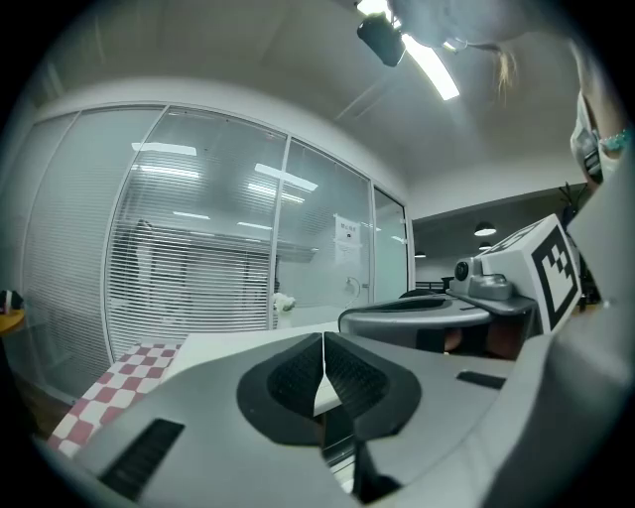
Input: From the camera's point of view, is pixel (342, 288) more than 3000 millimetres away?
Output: No
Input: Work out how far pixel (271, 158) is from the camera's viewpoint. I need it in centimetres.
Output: I'd estimate 101.2 centimetres.
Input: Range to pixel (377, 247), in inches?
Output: 63.4 inches or so.
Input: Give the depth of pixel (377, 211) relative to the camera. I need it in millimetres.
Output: Roughly 1711 millimetres.
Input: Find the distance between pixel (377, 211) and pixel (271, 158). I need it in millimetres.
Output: Close to 1307 millimetres.
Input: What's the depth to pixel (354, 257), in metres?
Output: Maybe 1.381 metres.
